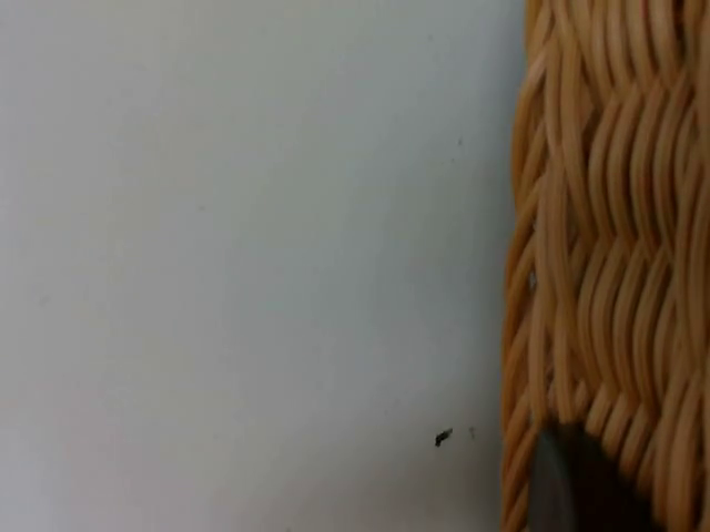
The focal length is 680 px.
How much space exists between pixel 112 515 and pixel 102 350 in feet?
0.12

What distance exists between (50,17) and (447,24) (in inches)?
3.80

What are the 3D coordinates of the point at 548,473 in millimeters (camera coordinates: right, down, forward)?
(29, 30, 106)

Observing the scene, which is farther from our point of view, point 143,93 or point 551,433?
point 143,93

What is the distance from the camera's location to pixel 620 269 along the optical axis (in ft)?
0.38

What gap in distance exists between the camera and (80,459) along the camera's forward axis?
144 millimetres

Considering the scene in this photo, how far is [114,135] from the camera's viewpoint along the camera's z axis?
5.59 inches

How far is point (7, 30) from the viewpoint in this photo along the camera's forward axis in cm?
12.9

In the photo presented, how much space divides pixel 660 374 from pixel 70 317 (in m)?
0.11

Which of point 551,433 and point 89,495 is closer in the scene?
point 551,433

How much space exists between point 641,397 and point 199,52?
11.1 centimetres

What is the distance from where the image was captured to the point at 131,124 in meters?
0.14

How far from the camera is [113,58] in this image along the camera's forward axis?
0.14 meters

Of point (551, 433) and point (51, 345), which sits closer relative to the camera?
point (551, 433)

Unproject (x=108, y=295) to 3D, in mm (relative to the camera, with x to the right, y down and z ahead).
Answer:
(-53, 4, 143)

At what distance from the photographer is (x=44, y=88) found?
0.440 feet

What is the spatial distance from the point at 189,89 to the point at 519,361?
90 millimetres

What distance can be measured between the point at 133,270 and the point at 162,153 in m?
0.03

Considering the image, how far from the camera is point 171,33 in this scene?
14.5cm

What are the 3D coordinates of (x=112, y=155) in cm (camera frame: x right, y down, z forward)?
(-5.1, -2.5, 14.2)

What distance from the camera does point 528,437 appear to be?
0.423 ft
